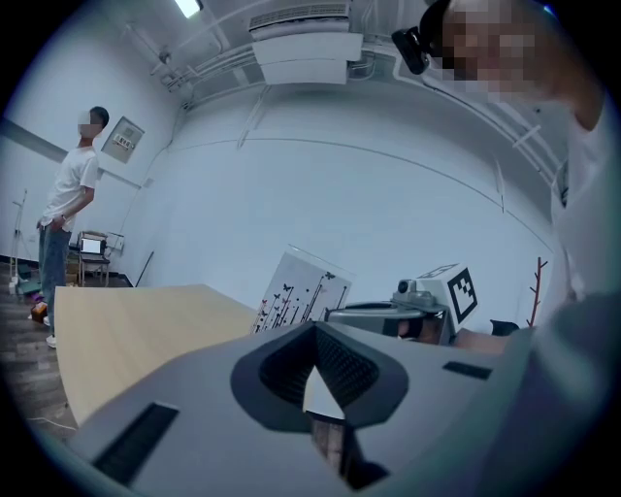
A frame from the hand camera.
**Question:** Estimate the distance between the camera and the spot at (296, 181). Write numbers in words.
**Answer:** one hundred seven centimetres

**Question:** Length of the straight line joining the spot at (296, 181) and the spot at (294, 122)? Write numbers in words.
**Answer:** seventy-four centimetres

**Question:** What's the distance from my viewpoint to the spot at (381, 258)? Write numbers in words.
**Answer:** ninety-two centimetres

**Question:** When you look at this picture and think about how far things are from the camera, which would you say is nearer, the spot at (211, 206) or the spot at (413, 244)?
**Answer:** the spot at (413, 244)

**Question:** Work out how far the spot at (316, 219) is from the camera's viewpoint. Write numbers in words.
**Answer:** one hundred centimetres

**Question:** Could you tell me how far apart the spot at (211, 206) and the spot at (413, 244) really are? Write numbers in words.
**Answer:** one hundred sixty-seven centimetres

